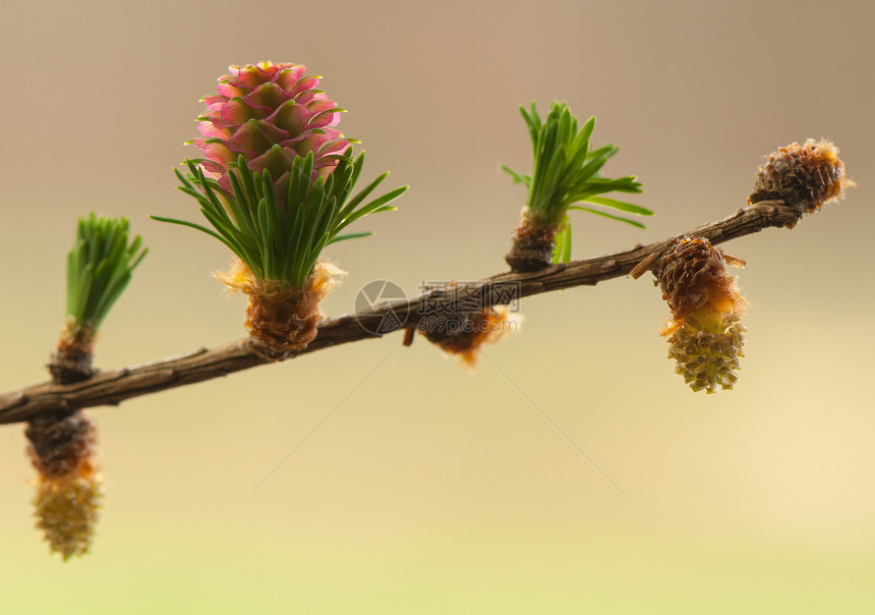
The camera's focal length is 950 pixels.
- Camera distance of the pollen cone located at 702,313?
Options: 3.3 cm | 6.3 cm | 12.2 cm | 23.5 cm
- 6.3 cm
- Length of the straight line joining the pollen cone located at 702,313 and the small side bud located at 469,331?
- 2.0 cm.
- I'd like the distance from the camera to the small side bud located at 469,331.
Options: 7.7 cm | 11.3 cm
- 7.7 cm
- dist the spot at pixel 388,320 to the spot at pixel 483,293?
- 0.8 cm.
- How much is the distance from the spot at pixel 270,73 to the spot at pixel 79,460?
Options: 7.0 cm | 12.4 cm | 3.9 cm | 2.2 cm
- 3.9 cm
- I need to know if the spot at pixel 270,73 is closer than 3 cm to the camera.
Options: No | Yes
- No
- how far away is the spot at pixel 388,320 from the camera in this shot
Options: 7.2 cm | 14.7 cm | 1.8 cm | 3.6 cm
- 7.2 cm
